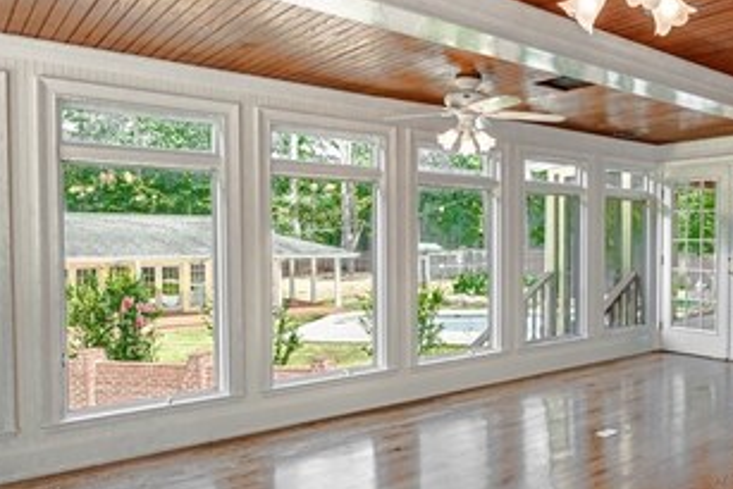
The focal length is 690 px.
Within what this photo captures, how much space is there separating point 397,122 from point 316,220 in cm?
107

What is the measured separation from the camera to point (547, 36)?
3.51 m

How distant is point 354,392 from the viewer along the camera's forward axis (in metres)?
5.66

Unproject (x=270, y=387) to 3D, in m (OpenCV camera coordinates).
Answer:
(-0.65, 1.06, 5.31)

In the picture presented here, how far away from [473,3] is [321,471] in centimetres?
280

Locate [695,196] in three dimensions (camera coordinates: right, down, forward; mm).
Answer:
(3819, -561, 7396)

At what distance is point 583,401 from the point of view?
5547 millimetres

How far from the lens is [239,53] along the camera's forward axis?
458 centimetres

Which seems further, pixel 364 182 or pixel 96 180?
pixel 364 182

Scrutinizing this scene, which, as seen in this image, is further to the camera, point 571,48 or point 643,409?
point 643,409

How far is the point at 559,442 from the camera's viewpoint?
4483mm

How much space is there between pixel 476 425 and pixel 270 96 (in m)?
2.84

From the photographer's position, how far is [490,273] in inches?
260

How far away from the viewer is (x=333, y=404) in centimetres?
555

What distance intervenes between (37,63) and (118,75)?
1.39 feet

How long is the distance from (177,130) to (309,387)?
82.0 inches

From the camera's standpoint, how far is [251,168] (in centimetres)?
525

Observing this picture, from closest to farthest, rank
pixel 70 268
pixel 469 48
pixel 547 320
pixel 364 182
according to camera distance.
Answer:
1. pixel 469 48
2. pixel 70 268
3. pixel 364 182
4. pixel 547 320

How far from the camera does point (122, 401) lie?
493cm

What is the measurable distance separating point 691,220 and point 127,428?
6060mm

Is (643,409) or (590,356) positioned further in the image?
(590,356)

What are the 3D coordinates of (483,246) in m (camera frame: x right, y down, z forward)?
(1.16, 0.03, 6.60)

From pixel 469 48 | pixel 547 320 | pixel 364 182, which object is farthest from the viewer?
pixel 547 320
